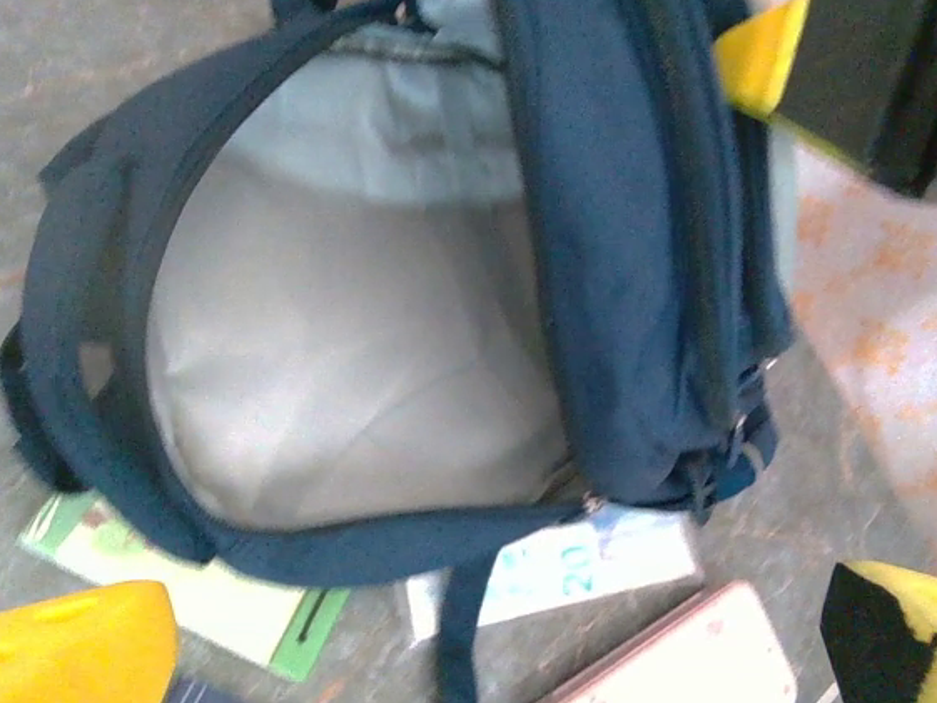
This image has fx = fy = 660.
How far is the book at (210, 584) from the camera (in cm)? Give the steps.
Real size: about 14.8 cm
Opposite edges: (44, 506), (326, 639)
Apparent size = sqrt((326 - 44)^2 + (639 - 506)^2) = 312 px
Depth = focal length * real size / apparent size = 660 * 14.8 / 312 = 31.3 cm
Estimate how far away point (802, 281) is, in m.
0.673
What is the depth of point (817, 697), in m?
0.480
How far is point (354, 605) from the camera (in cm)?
35.2
